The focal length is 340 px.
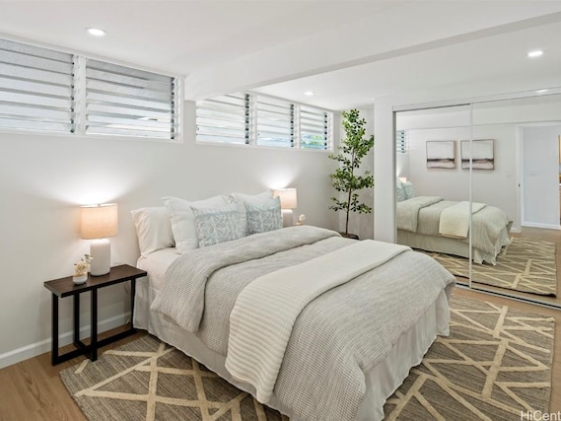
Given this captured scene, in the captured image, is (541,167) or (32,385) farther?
(541,167)

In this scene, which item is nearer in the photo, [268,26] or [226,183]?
[268,26]

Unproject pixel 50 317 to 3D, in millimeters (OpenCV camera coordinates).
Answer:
(-1806, 845, 2738)

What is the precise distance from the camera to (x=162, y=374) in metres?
2.38

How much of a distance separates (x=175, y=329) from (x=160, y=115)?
207cm

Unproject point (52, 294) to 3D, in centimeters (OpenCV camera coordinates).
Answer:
(-165, 61, 253)

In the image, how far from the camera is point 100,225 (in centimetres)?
272

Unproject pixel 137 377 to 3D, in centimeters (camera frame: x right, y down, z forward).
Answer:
(-97, 113, 235)

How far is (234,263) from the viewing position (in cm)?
247

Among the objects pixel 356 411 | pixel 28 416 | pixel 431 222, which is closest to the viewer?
pixel 356 411

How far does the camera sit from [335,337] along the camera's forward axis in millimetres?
1647

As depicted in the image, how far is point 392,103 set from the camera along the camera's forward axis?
4337 mm

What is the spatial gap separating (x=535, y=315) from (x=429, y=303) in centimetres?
164

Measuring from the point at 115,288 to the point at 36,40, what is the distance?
207 cm

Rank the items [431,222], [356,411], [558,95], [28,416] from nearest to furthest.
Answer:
1. [356,411]
2. [28,416]
3. [558,95]
4. [431,222]

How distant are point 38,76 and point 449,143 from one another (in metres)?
4.04

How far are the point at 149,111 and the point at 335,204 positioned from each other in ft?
10.8

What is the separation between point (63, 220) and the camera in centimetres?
279

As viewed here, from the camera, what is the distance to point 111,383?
2284 mm

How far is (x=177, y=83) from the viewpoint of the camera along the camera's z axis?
11.6 ft

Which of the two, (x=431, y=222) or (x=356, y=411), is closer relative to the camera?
(x=356, y=411)

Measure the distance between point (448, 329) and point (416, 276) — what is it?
2.53ft

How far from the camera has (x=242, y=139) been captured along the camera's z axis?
4.25m
